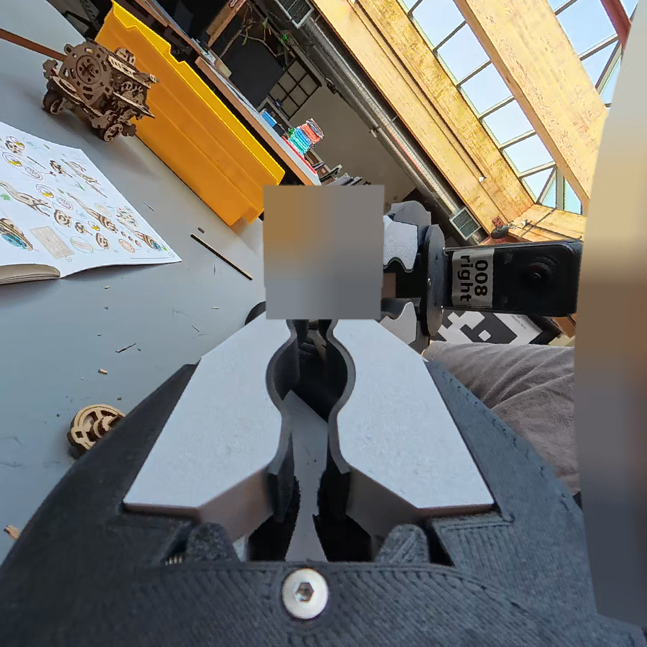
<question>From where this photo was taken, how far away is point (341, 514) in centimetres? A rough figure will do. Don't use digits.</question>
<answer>twenty-seven centimetres</answer>
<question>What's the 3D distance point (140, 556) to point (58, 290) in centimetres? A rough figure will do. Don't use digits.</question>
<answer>twenty-two centimetres</answer>
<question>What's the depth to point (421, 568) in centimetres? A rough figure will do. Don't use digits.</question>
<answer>five centimetres</answer>
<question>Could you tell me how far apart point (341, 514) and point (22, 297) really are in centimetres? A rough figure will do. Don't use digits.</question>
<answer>twenty-four centimetres</answer>
